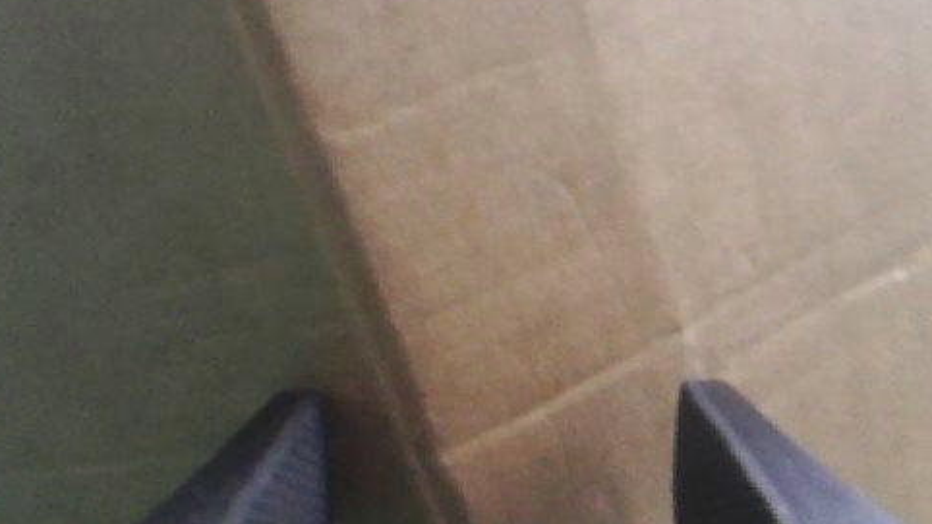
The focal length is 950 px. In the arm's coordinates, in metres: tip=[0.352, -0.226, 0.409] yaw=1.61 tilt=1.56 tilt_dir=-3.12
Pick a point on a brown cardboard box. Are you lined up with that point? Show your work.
Brown cardboard box: pixel (656, 76)
Where the gripper would land if lowered vertically: (505, 452)
Gap right in the picture ≈ -0.010 m (measured in the arm's xy plane; from this camera angle, the point appears right of the landing spot)
Gap up in the picture ≈ 0.039 m
Picture right, in the arm's axes = (cos(yaw), sin(yaw)) = (cos(1.61), sin(1.61)) = (-0.039, 0.999)
Picture up, in the arm's axes = (-sin(yaw), cos(yaw)) = (-0.999, -0.039)
Move = gap right × picture right + gap up × picture up = -0.010 × (-0.039, 0.999) + 0.039 × (-0.999, -0.039) = (-0.039, -0.012) m
Goal = tip + move = (0.352, -0.226) + (-0.039, -0.012) = (0.313, -0.238) m
Length of the move = √((-0.039)² + (-0.012)²) = 0.041 m
Lined up (within 0.02 m)? 0.041 ≥ 0.02, so no
